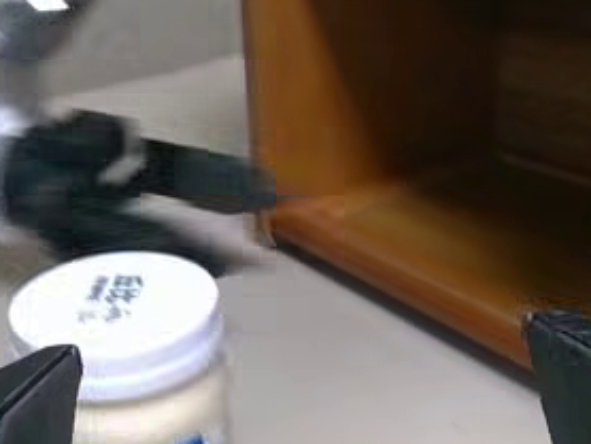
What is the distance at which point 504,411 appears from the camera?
30.0 cm

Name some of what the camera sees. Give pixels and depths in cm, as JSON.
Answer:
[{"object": "bottle", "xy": [134, 436], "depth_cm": 19.1}]

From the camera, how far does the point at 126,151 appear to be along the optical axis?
1.197 ft

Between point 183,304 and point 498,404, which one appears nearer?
point 183,304

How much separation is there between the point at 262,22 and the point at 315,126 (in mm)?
60

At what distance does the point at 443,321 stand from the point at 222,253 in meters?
0.133

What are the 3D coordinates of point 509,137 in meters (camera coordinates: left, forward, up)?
(-0.118, 0.489, 0.046)

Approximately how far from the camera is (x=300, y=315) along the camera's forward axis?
0.364m

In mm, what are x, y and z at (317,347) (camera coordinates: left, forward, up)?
(-9, 339, -51)

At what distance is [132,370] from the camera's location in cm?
18.7

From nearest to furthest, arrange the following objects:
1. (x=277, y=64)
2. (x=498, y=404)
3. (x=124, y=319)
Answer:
(x=124, y=319), (x=498, y=404), (x=277, y=64)

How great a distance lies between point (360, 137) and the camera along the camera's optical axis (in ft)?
1.452

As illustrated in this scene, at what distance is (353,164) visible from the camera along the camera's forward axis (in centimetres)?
44.5

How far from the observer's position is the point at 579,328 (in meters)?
0.100

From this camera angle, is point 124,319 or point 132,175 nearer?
point 124,319

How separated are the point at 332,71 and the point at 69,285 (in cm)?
23.7

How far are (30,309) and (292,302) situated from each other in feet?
0.603

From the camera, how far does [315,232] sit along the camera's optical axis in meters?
0.404
